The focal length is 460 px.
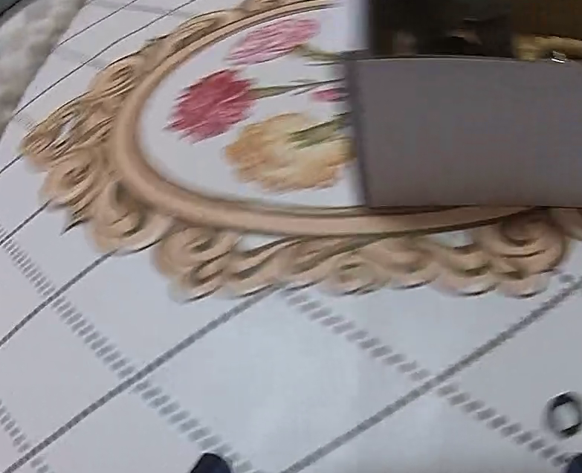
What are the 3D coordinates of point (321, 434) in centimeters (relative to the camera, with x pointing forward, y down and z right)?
(13.1, 6.1, 0.8)

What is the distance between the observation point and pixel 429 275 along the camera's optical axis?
149 mm

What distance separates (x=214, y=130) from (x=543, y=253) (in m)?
0.150

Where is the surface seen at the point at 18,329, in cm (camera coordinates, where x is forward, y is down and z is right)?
(18.2, 3.4, -12.9)

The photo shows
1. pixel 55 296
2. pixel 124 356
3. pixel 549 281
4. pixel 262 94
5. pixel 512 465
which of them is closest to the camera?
pixel 512 465

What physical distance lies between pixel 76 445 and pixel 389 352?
0.124 m

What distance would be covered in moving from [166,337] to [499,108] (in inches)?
5.25

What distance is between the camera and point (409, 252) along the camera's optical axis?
0.509ft

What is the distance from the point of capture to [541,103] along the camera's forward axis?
0.361 ft

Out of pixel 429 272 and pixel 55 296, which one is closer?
pixel 429 272

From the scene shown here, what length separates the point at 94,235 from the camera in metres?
0.195

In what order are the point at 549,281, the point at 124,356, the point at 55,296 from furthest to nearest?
the point at 55,296 → the point at 124,356 → the point at 549,281

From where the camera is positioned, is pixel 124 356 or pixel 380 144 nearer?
pixel 380 144

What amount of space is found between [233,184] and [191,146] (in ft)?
0.115

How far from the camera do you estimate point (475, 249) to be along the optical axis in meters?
0.150

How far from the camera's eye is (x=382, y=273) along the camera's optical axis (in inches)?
6.05

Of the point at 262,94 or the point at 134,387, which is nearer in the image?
the point at 134,387

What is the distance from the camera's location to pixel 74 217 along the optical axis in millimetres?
204

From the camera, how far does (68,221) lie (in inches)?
8.04

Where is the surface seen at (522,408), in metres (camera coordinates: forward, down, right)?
(0.120, 0.052, 0.071)

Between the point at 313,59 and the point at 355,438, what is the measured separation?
177 mm

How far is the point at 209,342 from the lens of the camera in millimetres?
156

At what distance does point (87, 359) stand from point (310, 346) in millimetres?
91
